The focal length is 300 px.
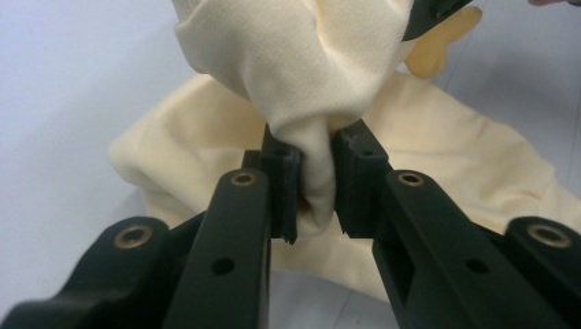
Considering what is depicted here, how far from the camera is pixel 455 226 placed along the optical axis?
6.0cm

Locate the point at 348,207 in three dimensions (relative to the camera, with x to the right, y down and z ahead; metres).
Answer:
(0.017, 0.013, 0.087)

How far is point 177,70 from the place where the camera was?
7.53 inches

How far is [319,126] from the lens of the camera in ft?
0.288

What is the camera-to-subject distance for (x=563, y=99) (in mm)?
221

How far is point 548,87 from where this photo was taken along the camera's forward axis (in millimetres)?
225

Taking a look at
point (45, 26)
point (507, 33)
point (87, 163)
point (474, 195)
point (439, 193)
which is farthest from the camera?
point (507, 33)

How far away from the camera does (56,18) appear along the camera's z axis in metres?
0.196

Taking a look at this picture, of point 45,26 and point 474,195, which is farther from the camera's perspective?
point 45,26

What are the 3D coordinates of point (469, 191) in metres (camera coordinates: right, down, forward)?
(0.085, 0.013, 0.139)

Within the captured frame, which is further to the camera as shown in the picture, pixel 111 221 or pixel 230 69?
pixel 111 221

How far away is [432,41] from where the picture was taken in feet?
0.520

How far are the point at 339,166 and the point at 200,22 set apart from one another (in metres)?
0.056

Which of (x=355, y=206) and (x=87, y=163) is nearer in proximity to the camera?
(x=355, y=206)

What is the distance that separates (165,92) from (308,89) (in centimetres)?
13.5

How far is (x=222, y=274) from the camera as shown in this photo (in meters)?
0.050

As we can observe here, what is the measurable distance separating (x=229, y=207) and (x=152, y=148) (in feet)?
0.153

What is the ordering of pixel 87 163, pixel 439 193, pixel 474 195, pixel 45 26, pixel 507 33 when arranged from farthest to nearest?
pixel 507 33
pixel 45 26
pixel 87 163
pixel 474 195
pixel 439 193

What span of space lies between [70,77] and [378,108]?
0.185 metres

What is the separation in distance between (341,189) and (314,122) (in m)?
0.023

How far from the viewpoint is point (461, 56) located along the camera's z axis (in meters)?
0.229

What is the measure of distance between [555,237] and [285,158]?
62 millimetres

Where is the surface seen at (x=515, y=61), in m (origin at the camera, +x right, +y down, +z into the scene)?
(0.181, -0.082, 0.234)
